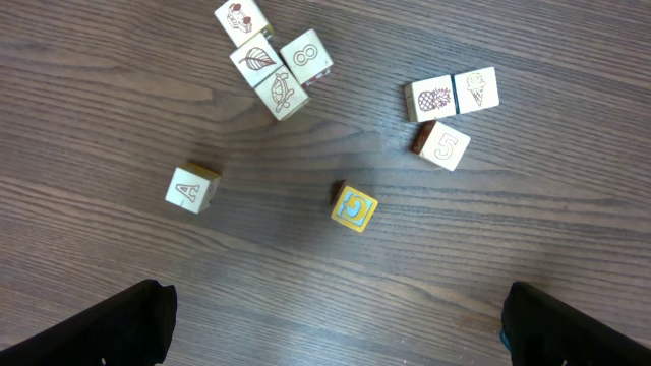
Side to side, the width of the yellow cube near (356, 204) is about 3.2cm.
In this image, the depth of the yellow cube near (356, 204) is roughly 26.5cm.
